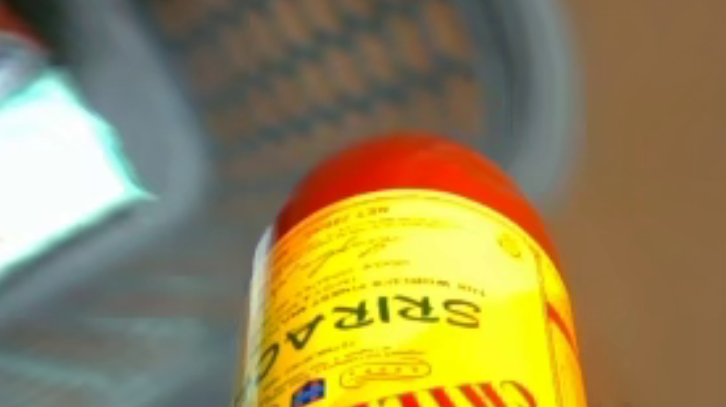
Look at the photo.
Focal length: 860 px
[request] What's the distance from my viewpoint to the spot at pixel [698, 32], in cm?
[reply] I'd say 59.7cm.
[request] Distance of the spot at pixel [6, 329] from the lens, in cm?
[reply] Its depth is about 42.0cm.
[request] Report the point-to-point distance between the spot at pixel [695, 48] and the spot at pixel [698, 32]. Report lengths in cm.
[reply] About 1.1cm apart.
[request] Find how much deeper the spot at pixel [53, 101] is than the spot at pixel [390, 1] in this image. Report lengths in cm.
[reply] The spot at pixel [53, 101] is farther by 6.1cm.
